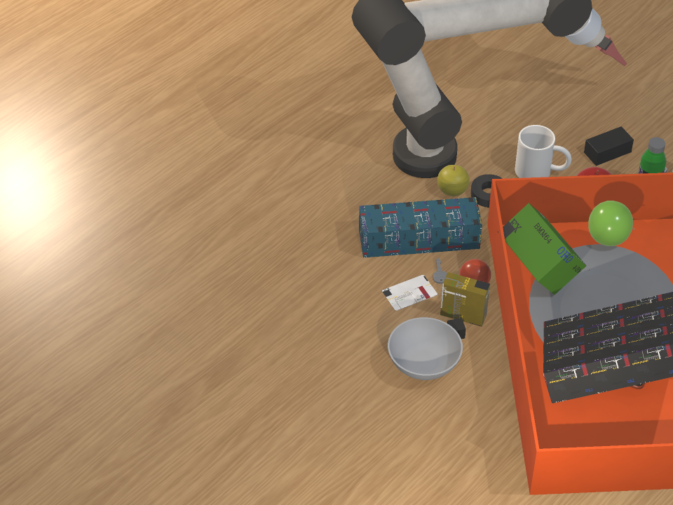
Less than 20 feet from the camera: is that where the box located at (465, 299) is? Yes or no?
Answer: yes
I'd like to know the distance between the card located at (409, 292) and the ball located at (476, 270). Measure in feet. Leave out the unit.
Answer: 0.4
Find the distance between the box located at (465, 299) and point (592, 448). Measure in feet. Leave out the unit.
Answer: 1.3
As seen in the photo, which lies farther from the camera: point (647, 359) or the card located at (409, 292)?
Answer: card located at (409, 292)
